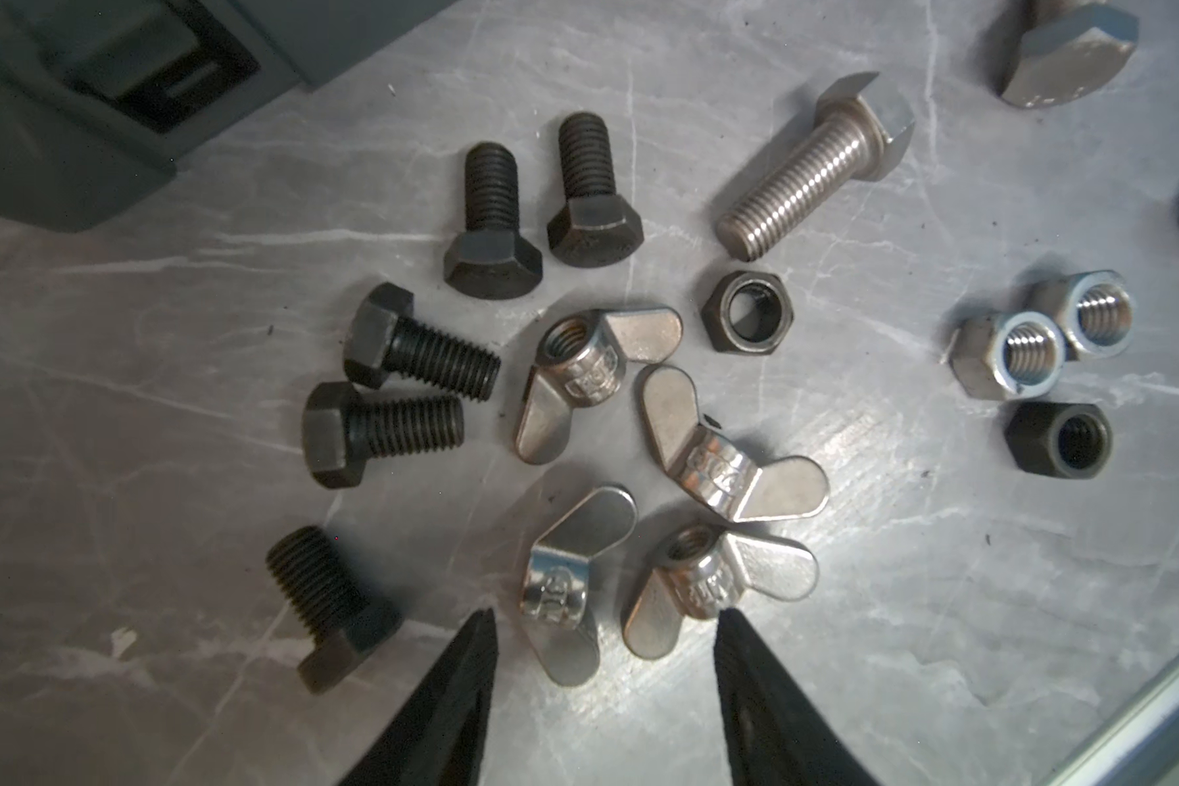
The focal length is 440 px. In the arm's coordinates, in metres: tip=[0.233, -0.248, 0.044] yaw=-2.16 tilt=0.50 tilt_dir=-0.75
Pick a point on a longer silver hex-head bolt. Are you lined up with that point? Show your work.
Longer silver hex-head bolt: pixel (857, 140)
Spot straight below the gripper: (593, 577)
Offset right in the image ≈ 0.066 m
Offset up in the image ≈ 0.109 m
Image right, in the arm's axes = (cos(yaw), sin(yaw)) = (cos(-2.16), sin(-2.16)) = (-0.556, -0.831)
Image up, in the arm's axes = (-sin(yaw), cos(yaw)) = (0.831, -0.556)
Move = offset right × image right + offset up × image up = 0.066 × (-0.556, -0.831) + 0.109 × (0.831, -0.556) = (0.054, -0.115) m
New position = tip + move = (0.233, -0.248) + (0.054, -0.115) = (0.287, -0.363) m
Length of the move = √(0.054² + (-0.115)²) = 0.127 m
Lined up (within 0.02 m)? 0.127 ≥ 0.02, so no
